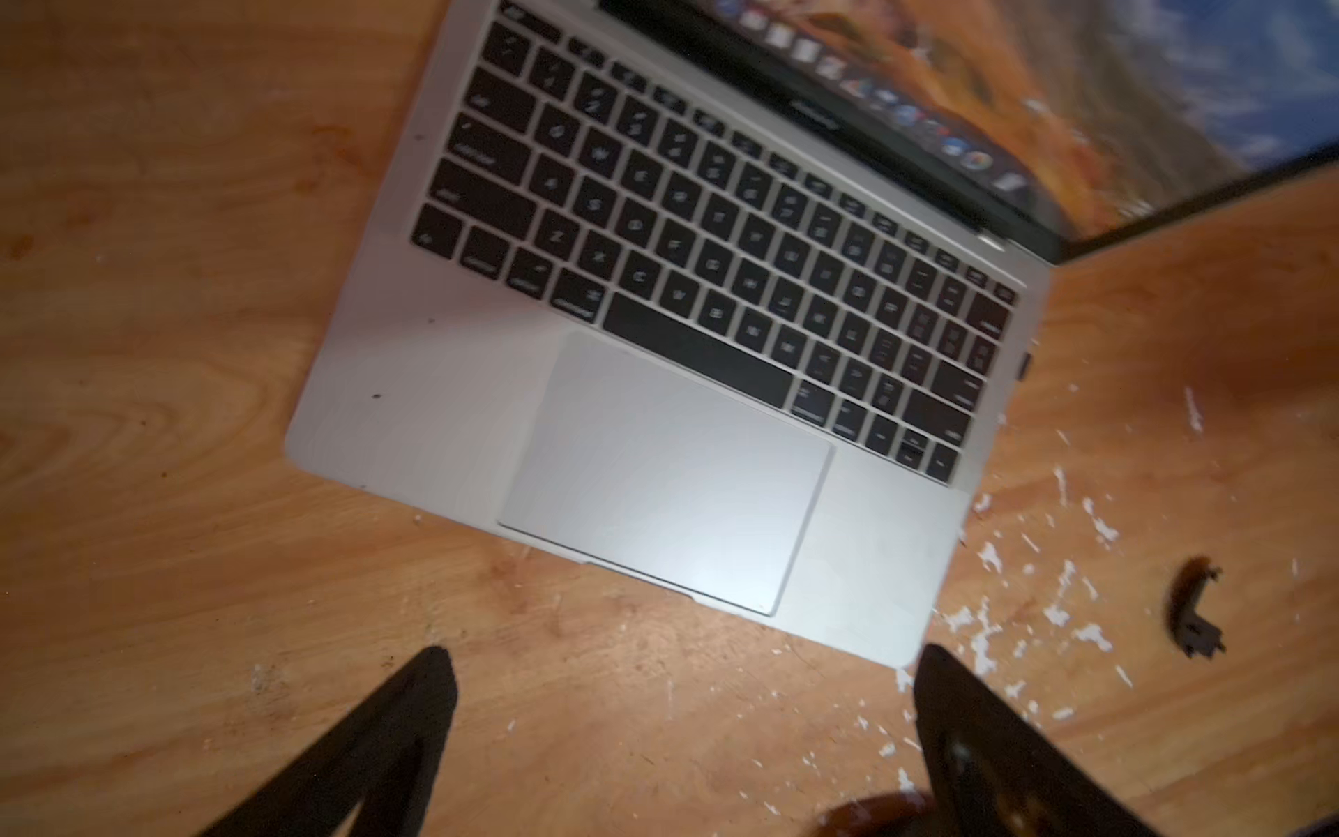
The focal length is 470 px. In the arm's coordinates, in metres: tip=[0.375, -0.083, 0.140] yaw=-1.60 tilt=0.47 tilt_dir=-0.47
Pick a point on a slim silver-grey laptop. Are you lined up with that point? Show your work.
Slim silver-grey laptop: at (722, 224)
Going straight down, the gripper lands at: (620, 512)
Error right in the picture ≈ 0.046 m
Error up in the picture ≈ 0.121 m
Picture right, in the arm's axes = (cos(yaw), sin(yaw)) = (cos(-1.60), sin(-1.60)) = (-0.029, -1.000)
Picture up, in the arm's axes = (-sin(yaw), cos(yaw)) = (1.000, -0.029)
Move = error right × picture right + error up × picture up = 0.046 × (-0.029, -1.000) + 0.121 × (1.000, -0.029) = (0.120, -0.050) m
Goal = tip + move = (0.375, -0.083) + (0.120, -0.050) = (0.495, -0.133) m
Distance to move = √(0.120² + (-0.050)²) = 0.130 m
Lined up (within 0.02 m)? 0.130 ≥ 0.02, so no
